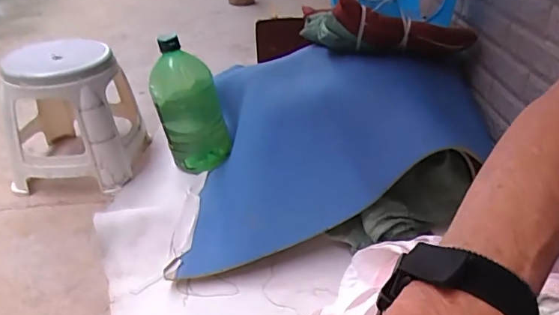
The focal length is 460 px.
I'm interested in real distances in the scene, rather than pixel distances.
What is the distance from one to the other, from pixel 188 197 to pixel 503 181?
3.066 ft

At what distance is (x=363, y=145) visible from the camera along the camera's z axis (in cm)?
127.5

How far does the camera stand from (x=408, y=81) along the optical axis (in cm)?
115.0

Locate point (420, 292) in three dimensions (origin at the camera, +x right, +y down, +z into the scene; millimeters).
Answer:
(66, 63, 213)

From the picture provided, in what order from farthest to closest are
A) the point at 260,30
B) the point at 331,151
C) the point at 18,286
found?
the point at 260,30 → the point at 331,151 → the point at 18,286

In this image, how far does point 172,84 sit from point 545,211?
1057mm

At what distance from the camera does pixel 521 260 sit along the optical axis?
0.710 ft

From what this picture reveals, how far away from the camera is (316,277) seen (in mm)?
906

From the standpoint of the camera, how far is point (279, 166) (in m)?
1.30

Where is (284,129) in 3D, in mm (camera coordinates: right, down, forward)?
(14, -76, 1239)

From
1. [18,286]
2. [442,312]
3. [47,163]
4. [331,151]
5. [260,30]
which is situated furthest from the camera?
[260,30]

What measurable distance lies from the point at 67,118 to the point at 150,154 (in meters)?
0.29

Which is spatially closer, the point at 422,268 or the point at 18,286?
the point at 422,268

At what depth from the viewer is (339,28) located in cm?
114.7

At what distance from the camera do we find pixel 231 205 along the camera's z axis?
4.043 ft

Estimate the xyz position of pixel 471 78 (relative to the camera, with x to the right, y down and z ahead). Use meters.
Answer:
(0.504, -0.207, 1.184)

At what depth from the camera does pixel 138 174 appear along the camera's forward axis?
52.06 inches

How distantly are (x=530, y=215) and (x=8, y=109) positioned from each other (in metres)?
1.17

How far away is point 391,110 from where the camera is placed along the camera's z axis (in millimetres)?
1205

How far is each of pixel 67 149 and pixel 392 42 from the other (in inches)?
40.79

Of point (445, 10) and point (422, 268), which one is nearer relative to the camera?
point (422, 268)

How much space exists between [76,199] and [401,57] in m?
0.89

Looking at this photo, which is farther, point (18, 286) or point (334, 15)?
point (334, 15)
